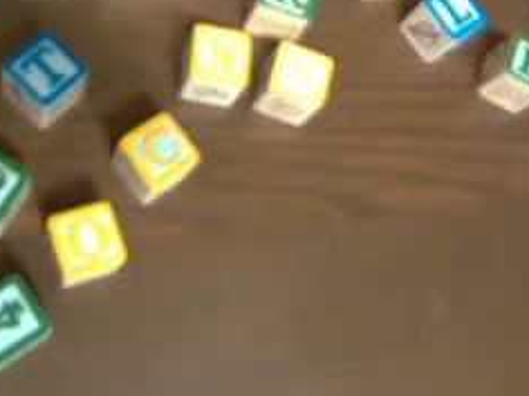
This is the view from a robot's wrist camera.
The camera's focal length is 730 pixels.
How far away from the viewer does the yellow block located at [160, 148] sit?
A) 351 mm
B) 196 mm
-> A)
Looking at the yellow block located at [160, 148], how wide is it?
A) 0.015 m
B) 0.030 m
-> B)
